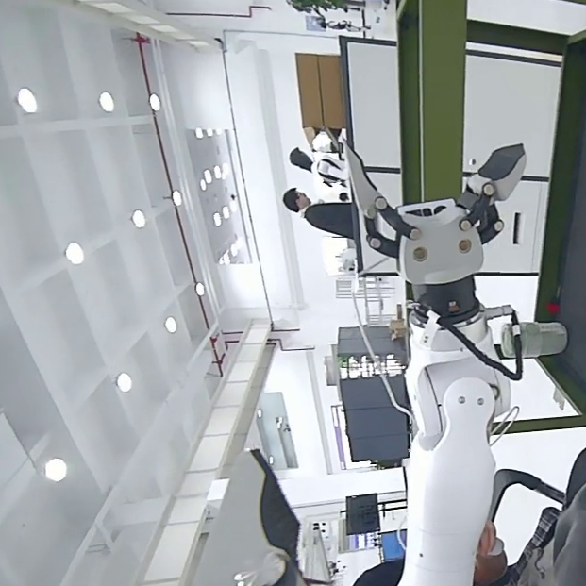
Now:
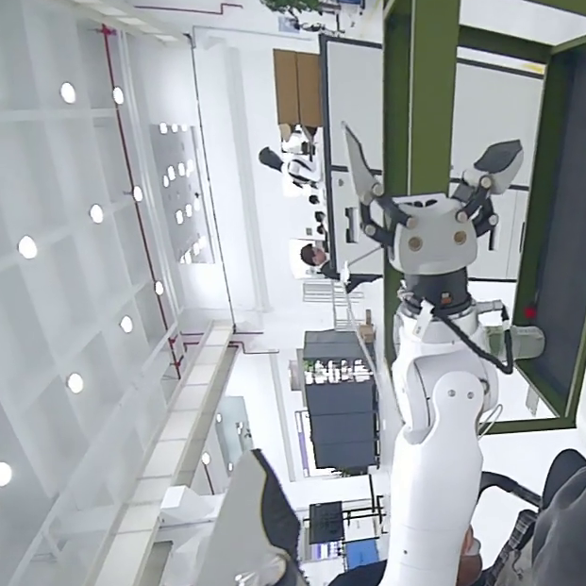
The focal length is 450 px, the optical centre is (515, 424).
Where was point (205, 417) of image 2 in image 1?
[246, 413]
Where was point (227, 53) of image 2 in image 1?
[257, 55]
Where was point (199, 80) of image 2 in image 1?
[231, 84]
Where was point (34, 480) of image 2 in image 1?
[88, 475]
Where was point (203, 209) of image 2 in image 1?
[239, 210]
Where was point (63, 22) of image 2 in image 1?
[99, 32]
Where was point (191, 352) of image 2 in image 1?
[231, 350]
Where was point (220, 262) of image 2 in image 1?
[257, 262]
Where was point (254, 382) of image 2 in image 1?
[292, 378]
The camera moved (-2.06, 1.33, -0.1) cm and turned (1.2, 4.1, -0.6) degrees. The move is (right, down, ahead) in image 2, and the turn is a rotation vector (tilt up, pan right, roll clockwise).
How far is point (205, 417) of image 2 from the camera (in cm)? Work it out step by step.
Same point in image 1: (246, 413)
Lens distortion: small
Without the rotation = (246, 413) rotated by (-1.2, -4.1, 0.6) degrees = (200, 419)
Parallax in x = 200 - 205 = -5 px, too small to triangulate
Estimated depth: about 616.4 cm
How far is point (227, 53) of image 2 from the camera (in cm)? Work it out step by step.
Same point in image 1: (257, 55)
Lens distortion: too large to triangulate
Estimated depth: about 494.6 cm
